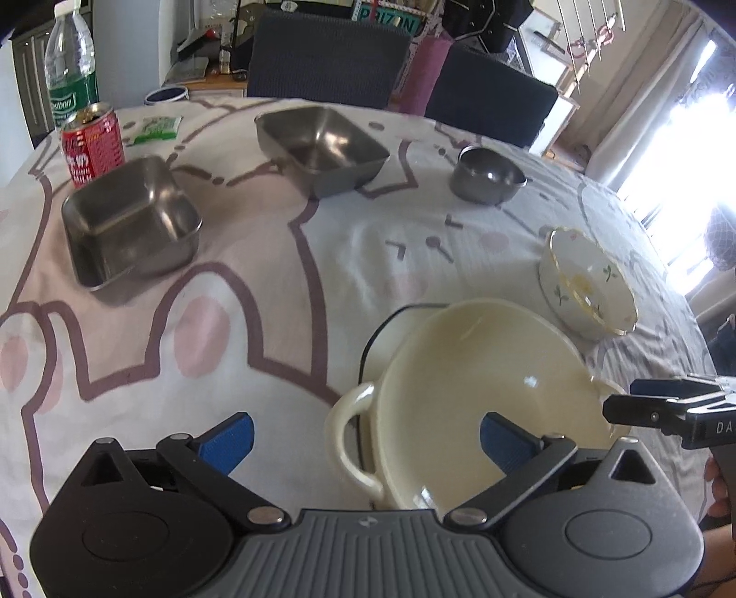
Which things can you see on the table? There are two rectangular metal containers, a small round metal bowl, a large cream bowl with handles, a wavy-rimmed bowl, a red can, a plastic bottle and a small green packet.
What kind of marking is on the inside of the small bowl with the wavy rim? Small floral or leafy motifs
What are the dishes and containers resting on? They are on a table covered with a pale cloth printed with brown lines and pink patches.
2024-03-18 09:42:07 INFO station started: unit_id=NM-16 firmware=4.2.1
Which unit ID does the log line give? The log line gives the unit ID as NM-16.
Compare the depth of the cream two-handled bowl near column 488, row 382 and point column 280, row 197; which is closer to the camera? The cream two-handled bowl near column 488, row 382 is nearer the lens.
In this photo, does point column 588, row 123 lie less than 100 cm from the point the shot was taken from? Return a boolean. false
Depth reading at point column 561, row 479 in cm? Maybe 7.9 cm.
